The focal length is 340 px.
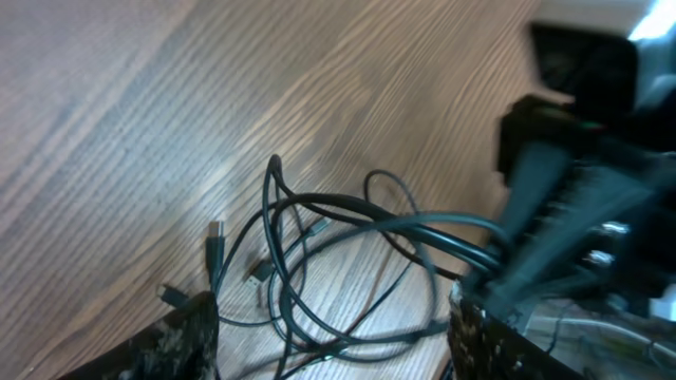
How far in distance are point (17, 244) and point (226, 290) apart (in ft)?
0.54

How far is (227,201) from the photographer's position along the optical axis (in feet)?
1.09

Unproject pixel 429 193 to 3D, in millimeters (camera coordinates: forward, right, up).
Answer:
(441, 116, -4)

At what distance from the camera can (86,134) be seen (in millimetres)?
286

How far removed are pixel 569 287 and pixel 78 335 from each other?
13.65 inches

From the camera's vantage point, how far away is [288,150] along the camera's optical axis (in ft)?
1.19

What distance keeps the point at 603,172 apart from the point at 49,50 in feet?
1.27

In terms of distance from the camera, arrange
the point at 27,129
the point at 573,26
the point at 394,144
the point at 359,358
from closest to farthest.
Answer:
the point at 573,26
the point at 27,129
the point at 359,358
the point at 394,144

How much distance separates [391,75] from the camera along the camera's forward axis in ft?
1.40

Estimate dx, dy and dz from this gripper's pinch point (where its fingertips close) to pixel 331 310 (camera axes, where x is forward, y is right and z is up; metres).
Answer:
(0.277, -0.008, -0.097)

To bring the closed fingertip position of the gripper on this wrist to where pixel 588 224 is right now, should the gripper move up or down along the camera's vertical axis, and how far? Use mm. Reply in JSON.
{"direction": "up", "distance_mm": 20}

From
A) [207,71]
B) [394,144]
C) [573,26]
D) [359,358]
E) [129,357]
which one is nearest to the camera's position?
[129,357]

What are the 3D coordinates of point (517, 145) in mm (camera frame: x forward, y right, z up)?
(175, 91, 23)

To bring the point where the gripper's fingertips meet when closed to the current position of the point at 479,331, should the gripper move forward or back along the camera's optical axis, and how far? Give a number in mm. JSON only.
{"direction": "back", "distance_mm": 19}

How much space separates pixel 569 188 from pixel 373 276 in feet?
0.92

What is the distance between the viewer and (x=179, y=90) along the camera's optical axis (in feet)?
1.05

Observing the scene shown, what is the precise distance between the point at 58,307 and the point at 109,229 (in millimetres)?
69

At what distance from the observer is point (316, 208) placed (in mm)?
369

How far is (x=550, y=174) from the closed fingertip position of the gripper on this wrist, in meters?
0.11

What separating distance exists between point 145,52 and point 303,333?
1.023 ft

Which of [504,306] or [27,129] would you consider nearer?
[504,306]

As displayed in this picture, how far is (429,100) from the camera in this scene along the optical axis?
0.45 meters

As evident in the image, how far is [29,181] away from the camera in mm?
268

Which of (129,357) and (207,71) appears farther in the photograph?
(207,71)

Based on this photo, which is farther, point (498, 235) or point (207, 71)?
point (207, 71)

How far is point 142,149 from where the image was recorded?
30.3cm

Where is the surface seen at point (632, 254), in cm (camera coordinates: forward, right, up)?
(15.6, 13.5, -3.0)
